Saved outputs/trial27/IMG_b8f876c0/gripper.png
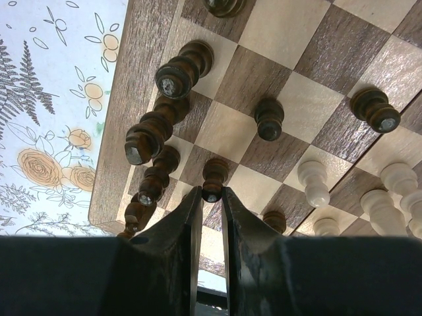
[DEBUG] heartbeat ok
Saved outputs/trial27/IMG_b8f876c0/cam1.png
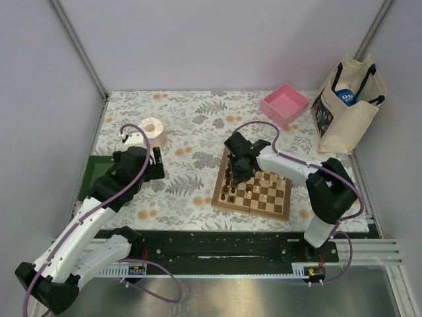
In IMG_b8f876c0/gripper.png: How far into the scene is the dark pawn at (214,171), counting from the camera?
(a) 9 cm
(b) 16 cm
(b) 16 cm
